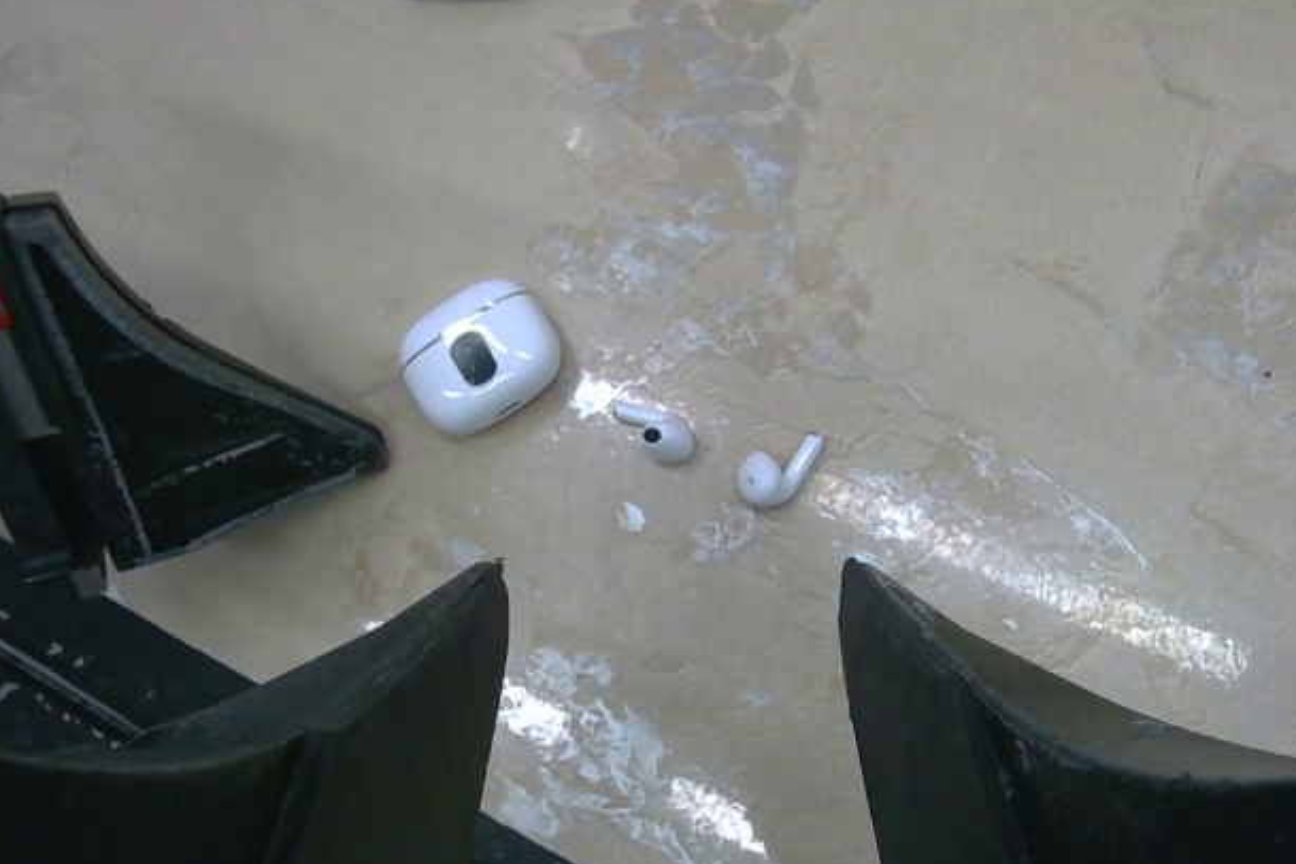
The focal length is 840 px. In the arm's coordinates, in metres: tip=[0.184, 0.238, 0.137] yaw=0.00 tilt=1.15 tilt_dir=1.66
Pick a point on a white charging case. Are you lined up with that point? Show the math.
White charging case: at (484, 352)
Spot straight below the gripper: (752, 636)
Offset right in the picture ≈ -0.083 m
Offset up in the picture ≈ 0.091 m
Picture right, in the arm's axes = (cos(yaw), sin(yaw)) = (cos(0.00), sin(0.00)) = (1.000, 0.000)
Picture up, in the arm's axes = (-sin(yaw), cos(yaw)) = (0.000, 1.000)
Move = offset right · picture right + offset up · picture up = -0.083 · (1.000, 0.000) + 0.091 · (0.000, 1.000) = (-0.083, 0.091) m
New position = tip + move = (0.184, 0.238) + (-0.083, 0.091) = (0.101, 0.329) m
Length of the move = √((-0.083)² + 0.091²) = 0.123 m
Lined up (within 0.02 m)? 0.123 ≥ 0.02, so no
